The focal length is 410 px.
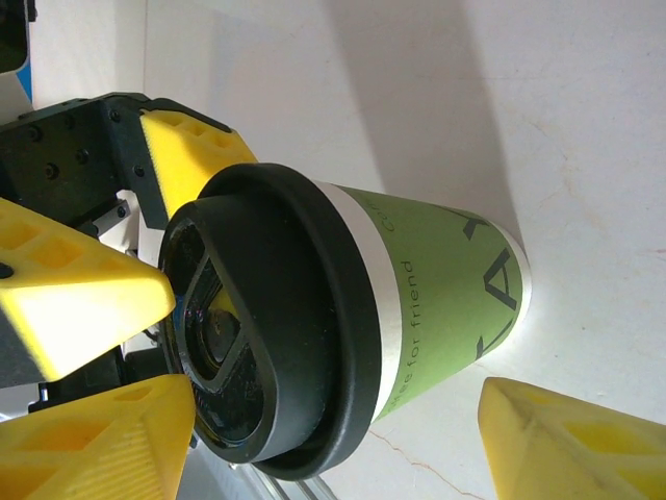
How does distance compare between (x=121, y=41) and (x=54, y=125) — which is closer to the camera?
(x=54, y=125)

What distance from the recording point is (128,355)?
43.9 cm

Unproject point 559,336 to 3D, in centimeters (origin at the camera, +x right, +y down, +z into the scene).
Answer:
(9.0, 3.4, 16.1)

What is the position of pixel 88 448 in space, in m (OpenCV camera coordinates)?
(-0.037, 0.030, 0.062)

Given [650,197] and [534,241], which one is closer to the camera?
[650,197]

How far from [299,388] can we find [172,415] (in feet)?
0.09

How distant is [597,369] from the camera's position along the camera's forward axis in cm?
15.1

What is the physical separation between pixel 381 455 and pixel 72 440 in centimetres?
20.6

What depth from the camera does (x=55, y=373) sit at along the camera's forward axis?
0.11 meters

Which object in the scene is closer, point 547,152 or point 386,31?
point 547,152

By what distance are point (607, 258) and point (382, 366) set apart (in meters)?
0.10

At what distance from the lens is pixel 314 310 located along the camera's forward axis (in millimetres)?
90

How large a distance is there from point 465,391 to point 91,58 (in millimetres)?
671

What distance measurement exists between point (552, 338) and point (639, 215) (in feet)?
0.18

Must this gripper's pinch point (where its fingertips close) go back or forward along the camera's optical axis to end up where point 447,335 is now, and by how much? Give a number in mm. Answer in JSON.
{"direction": "forward", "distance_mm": 25}

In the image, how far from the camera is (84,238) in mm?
114

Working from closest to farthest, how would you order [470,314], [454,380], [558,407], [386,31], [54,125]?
[558,407]
[470,314]
[54,125]
[454,380]
[386,31]

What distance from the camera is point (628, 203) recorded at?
141 mm

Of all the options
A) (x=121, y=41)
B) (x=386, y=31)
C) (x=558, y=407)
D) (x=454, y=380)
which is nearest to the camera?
(x=558, y=407)

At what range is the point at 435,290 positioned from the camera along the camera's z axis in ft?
0.37

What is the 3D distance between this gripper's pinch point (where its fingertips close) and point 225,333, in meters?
0.04

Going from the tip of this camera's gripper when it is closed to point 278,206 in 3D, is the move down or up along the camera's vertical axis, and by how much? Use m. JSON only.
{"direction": "up", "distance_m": 0.044}

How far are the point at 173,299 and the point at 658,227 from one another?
157mm

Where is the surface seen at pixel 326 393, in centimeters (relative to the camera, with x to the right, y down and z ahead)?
(-0.1, 3.3, 9.3)

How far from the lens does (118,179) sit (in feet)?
0.64

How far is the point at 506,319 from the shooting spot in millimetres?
150

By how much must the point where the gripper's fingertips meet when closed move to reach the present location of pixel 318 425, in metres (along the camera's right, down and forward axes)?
(-0.004, 0.009, 0.005)
